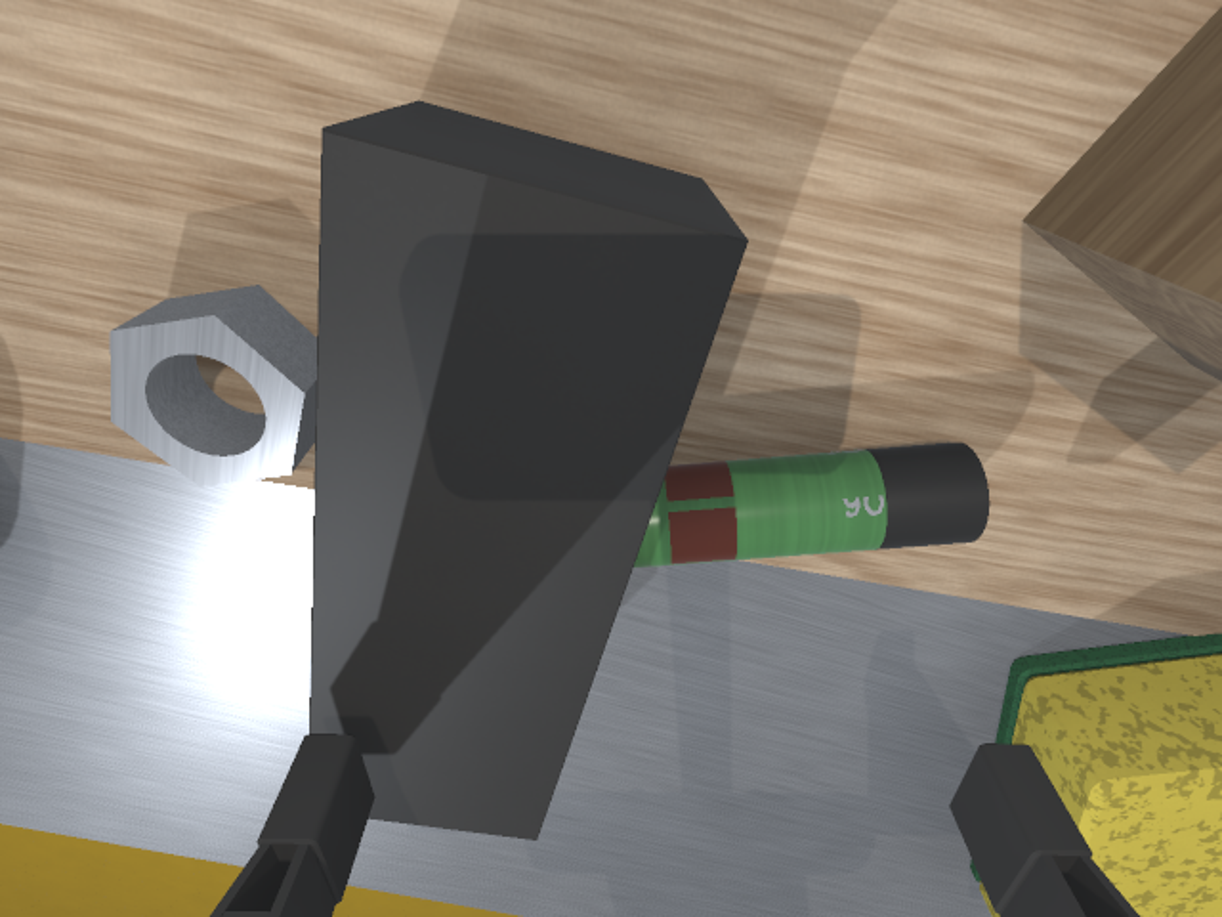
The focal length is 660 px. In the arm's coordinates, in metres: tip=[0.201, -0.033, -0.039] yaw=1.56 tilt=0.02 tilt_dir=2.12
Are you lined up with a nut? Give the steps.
Nut: at (188, 404)
Spot straight below the gripper: (648, 576)
Error right in the picture ≈ -0.093 m
Error up in the picture ≈ 0.052 m
Picture right, in the arm's axes = (cos(yaw), sin(yaw)) = (cos(1.56), sin(1.56)) = (0.011, 1.000)
Picture up, in the arm's axes = (-sin(yaw), cos(yaw)) = (-1.000, 0.011)
Move = error right × picture right + error up × picture up = -0.093 × (0.011, 1.000) + 0.052 × (-1.000, 0.011) = (-0.053, -0.092) m
Goal = tip + move = (0.201, -0.033) + (-0.053, -0.092) = (0.148, -0.125) m
Length of the move = √((-0.053)² + (-0.092)²) = 0.106 m
Lined up (within 0.02 m)? 0.106 ≥ 0.02, so no
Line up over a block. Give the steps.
Block: at (491, 440)
Spot straight below the gripper: (648, 576)
Error right in the picture ≈ -0.027 m
Error up in the picture ≈ 0.066 m
Picture right, in the arm's axes = (cos(yaw), sin(yaw)) = (cos(1.56), sin(1.56)) = (0.011, 1.000)
Picture up, in the arm's axes = (-sin(yaw), cos(yaw)) = (-1.000, 0.011)
Move = error right × picture right + error up × picture up = -0.027 × (0.011, 1.000) + 0.066 × (-1.000, 0.011) = (-0.066, -0.026) m
Goal = tip + move = (0.201, -0.033) + (-0.066, -0.026) = (0.135, -0.059) m
Length of the move = √((-0.066)² + (-0.026)²) = 0.071 m
Lined up before moving (within 0.02 m)? 0.071 ≥ 0.02, so no
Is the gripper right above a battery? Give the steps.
Battery: at (818, 505)
Spot straight below the gripper: (648, 576)
Error right in the picture ≈ 0.031 m
Error up in the picture ≈ 0.036 m
Picture right, in the arm's axes = (cos(yaw), sin(yaw)) = (cos(1.56), sin(1.56)) = (0.011, 1.000)
Picture up, in the arm's axes = (-sin(yaw), cos(yaw)) = (-1.000, 0.011)
Move = error right × picture right + error up × picture up = 0.031 × (0.011, 1.000) + 0.036 × (-1.000, 0.011) = (-0.036, 0.031) m
Goal = tip + move = (0.201, -0.033) + (-0.036, 0.031) = (0.165, -0.002) m
Length of the move = √((-0.036)² + 0.031²) = 0.048 m
Lined up (within 0.02 m)? 0.048 ≥ 0.02, so no
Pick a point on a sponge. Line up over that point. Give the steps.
Sponge: at (1133, 761)
Spot straight below the gripper: (648, 576)
Error right in the picture ≈ 0.111 m
Error up in the picture ≈ -0.026 m
Picture right, in the arm's axes = (cos(yaw), sin(yaw)) = (cos(1.56), sin(1.56)) = (0.011, 1.000)
Picture up, in the arm's axes = (-sin(yaw), cos(yaw)) = (-1.000, 0.011)
Move = error right × picture right + error up × picture up = 0.111 × (0.011, 1.000) + (-0.026) × (-1.000, 0.011) = (0.027, 0.111) m
Goal = tip + move = (0.201, -0.033) + (0.027, 0.111) = (0.228, 0.078) m
Length of the move = √(0.027² + 0.111²) = 0.114 m
Lined up before moving (within 0.02 m)? 0.114 ≥ 0.02, so no
